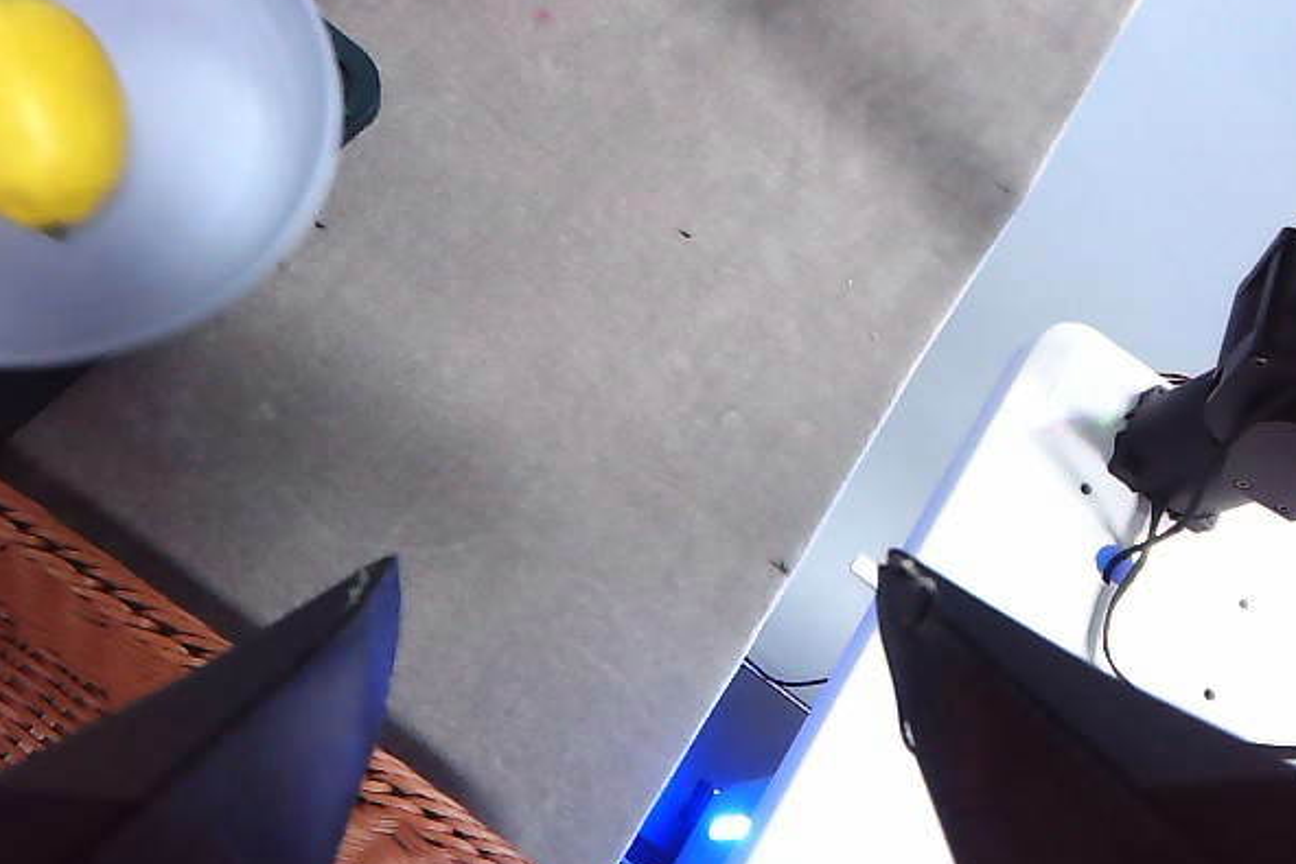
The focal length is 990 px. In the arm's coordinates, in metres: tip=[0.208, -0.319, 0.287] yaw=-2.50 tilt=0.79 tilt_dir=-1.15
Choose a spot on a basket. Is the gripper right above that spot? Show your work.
Basket: at (58, 606)
Where the gripper would land: (493, 734)
Offset right in the image ≈ -0.145 m
Offset up in the image ≈ 0.035 m
Image right, in the arm's axes = (cos(yaw), sin(yaw)) = (cos(-2.50), sin(-2.50)) = (-0.801, -0.598)
Image up, in the arm's axes = (-sin(yaw), cos(yaw)) = (0.598, -0.801)
Move = offset right * image right + offset up * image up = -0.145 * (-0.801, -0.598) + 0.035 * (0.598, -0.801) = (0.137, 0.059) m
Goal = tip + move = (0.208, -0.319) + (0.137, 0.059) = (0.345, -0.260) m
Distance to move = sqrt(0.137^2 + 0.059^2) = 0.149 m
Lined up (within 0.02 m)? 0.149 >= 0.02, so no
